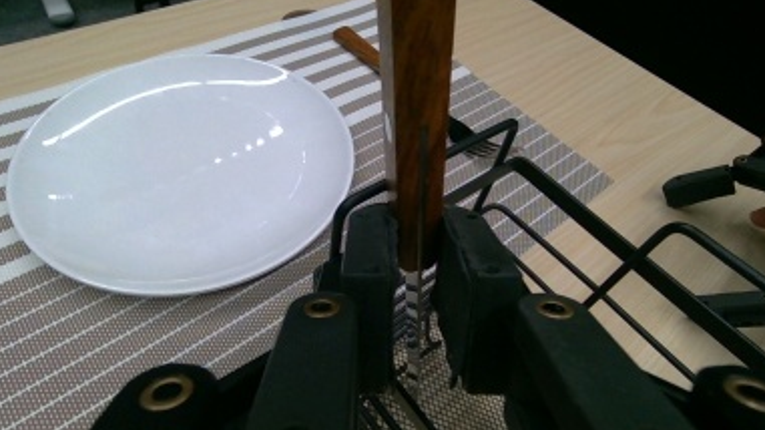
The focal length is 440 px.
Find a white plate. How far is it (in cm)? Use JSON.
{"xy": [179, 171], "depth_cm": 27.7}
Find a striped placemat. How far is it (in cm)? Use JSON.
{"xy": [33, 350], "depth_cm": 20.9}
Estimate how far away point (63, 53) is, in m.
0.341
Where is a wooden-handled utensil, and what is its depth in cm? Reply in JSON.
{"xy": [414, 111], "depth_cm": 8.1}
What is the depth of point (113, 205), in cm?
25.6
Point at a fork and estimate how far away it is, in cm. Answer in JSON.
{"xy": [362, 49], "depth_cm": 37.0}
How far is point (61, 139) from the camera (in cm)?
27.3
